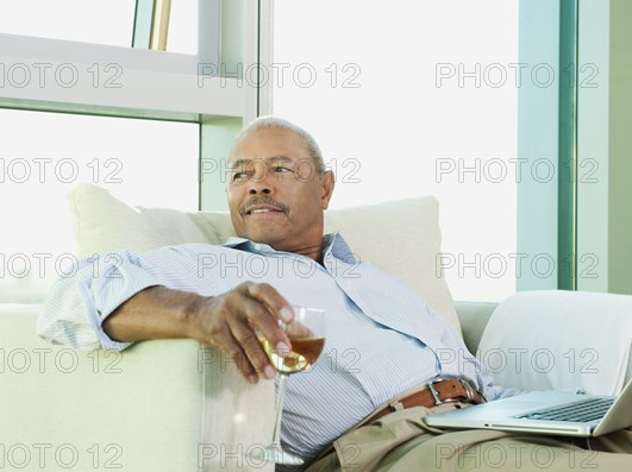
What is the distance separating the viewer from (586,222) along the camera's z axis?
3939 millimetres

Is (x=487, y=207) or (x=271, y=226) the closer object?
(x=271, y=226)

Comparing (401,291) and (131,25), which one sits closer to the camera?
(401,291)

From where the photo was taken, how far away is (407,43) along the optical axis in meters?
3.61

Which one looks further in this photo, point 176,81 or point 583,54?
point 583,54

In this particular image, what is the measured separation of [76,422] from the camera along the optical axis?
1538mm

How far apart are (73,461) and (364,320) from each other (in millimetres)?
660

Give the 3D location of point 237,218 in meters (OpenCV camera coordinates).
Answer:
(-0.16, -0.04, 2.18)

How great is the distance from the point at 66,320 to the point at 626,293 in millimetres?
2863

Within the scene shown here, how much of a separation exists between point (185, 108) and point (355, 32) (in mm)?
792

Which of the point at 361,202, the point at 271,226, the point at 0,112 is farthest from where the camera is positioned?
the point at 361,202

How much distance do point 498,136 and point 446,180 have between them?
0.29 meters

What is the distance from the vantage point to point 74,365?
61.0 inches

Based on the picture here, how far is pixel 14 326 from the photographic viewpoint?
1681mm

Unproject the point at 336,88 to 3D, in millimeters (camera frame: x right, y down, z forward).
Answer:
(65, -478, 3393)

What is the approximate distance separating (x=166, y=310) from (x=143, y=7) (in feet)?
6.46

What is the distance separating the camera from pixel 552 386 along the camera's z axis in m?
2.26

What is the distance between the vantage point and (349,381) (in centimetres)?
178

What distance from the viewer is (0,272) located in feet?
9.22

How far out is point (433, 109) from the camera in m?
3.69

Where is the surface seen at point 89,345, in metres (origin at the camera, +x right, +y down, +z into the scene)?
(-0.32, 0.15, 1.46)

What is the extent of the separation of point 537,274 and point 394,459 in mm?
2461

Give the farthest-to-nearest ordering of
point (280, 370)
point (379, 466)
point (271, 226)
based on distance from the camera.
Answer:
point (271, 226), point (379, 466), point (280, 370)
